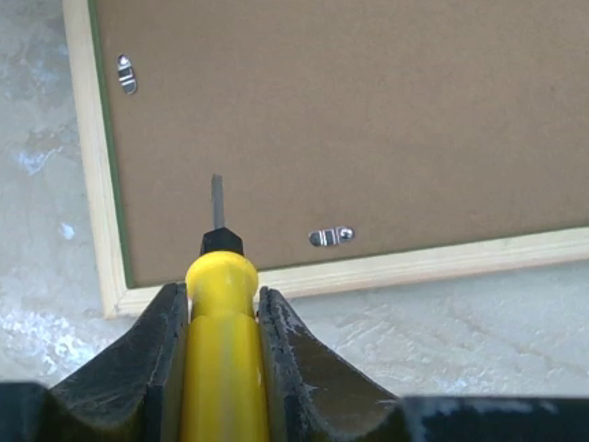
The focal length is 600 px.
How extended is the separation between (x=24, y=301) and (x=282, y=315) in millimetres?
264

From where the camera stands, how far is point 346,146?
0.310 m

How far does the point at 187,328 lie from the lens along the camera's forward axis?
112mm

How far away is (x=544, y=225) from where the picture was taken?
30.3cm

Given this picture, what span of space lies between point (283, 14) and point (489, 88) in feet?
0.362

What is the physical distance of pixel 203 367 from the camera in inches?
3.58

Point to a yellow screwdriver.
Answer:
[225,411]

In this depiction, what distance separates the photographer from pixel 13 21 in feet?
1.084

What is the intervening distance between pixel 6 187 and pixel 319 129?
0.184 meters

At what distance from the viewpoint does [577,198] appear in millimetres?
301

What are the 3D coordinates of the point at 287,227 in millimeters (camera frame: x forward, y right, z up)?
(314, -5, -3)

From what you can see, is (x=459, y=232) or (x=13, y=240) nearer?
(x=459, y=232)

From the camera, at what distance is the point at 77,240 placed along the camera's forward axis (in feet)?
1.075

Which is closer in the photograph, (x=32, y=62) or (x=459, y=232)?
(x=459, y=232)

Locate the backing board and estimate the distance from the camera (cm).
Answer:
(466, 26), 30.3 cm

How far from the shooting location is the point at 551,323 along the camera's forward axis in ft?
0.997

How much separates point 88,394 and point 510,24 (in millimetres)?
288

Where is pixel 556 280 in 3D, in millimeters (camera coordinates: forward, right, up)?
(303, 126, -29)
